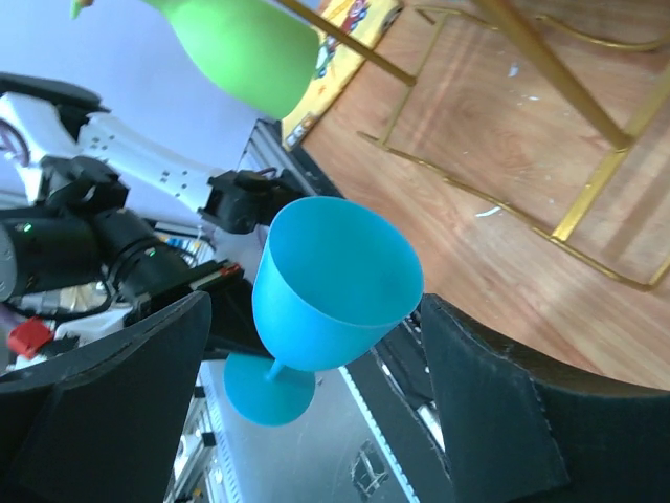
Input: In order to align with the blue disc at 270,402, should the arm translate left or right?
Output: left
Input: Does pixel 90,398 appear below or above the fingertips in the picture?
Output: below
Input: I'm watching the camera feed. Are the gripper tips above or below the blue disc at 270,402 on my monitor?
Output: above
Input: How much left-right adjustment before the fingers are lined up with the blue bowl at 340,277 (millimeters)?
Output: right by 11 millimeters
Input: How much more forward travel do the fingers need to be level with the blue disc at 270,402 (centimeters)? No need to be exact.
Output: about 3 centimeters
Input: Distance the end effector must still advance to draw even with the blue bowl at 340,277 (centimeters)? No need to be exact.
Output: about 5 centimeters
